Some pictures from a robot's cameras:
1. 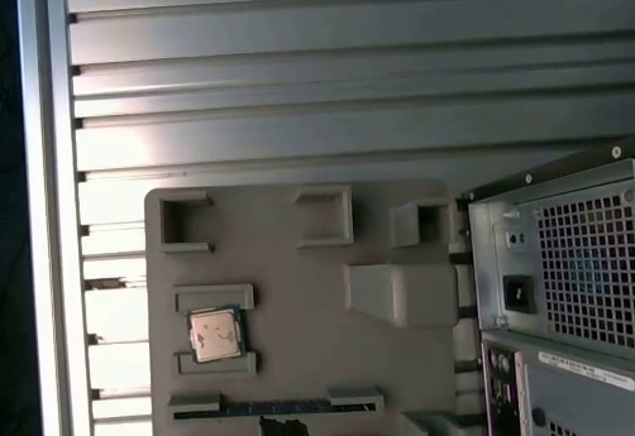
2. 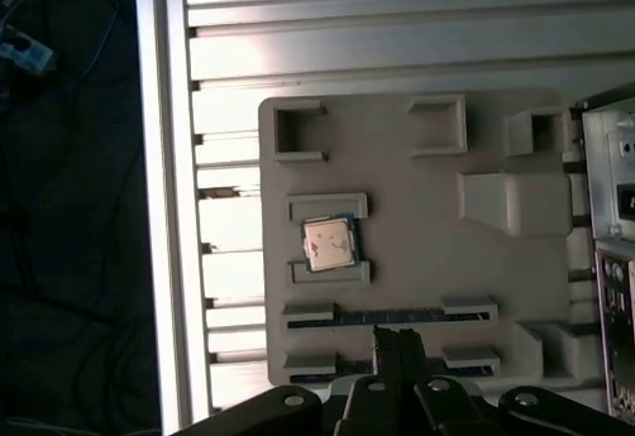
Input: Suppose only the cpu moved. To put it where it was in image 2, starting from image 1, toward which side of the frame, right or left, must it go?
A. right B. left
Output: A
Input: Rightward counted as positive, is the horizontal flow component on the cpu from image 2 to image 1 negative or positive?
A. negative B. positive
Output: A
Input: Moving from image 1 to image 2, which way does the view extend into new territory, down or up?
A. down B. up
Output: A
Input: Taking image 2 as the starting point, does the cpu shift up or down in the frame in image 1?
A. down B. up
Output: A
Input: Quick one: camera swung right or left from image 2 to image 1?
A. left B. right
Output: B
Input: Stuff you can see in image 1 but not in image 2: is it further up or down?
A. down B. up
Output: B
